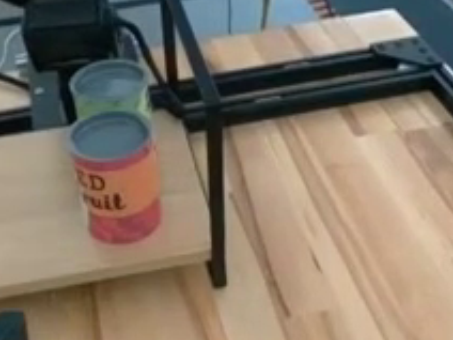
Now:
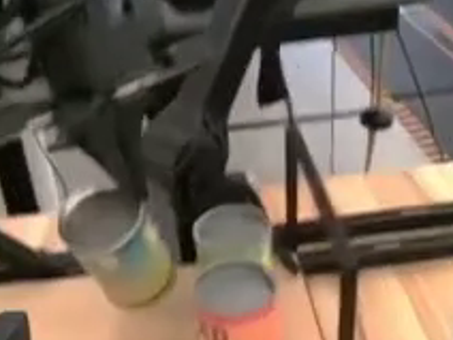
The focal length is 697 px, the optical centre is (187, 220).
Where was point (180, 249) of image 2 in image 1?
[64, 111]
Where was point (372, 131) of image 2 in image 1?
out of view
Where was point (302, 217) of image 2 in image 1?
[182, 74]
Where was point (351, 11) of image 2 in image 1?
out of view
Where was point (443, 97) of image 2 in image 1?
out of view
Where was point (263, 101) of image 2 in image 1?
out of view
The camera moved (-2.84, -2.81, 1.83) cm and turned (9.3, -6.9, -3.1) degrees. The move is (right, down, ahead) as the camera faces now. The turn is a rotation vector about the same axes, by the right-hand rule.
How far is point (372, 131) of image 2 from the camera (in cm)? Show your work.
In image 1: out of view, so can't triangulate
Estimated depth ≈ 140.6 cm
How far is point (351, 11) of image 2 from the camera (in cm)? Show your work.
In image 1: out of view, so can't triangulate
Estimated depth ≈ 102.4 cm
